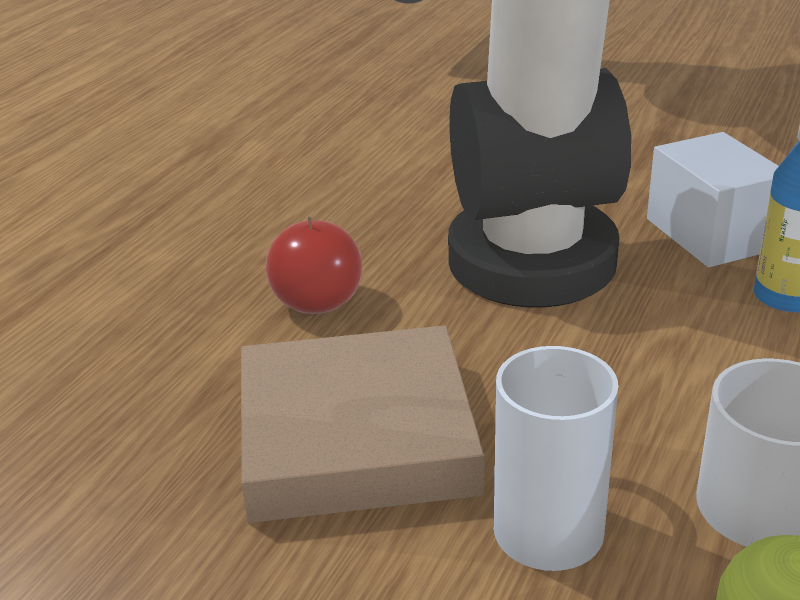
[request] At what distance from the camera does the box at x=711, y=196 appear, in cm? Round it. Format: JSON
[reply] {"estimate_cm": 88}
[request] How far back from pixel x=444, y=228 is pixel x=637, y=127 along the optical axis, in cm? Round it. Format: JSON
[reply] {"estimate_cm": 17}
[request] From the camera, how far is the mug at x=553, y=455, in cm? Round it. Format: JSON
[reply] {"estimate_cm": 58}
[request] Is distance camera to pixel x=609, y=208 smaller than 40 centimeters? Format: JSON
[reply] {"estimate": false}
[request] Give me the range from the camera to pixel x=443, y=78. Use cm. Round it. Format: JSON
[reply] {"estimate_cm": 129}
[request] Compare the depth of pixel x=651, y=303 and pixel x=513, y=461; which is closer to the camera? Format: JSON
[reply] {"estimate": "pixel x=513, y=461"}
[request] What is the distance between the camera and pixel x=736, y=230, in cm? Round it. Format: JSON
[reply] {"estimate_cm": 90}
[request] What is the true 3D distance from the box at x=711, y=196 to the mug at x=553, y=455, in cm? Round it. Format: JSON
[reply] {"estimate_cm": 38}
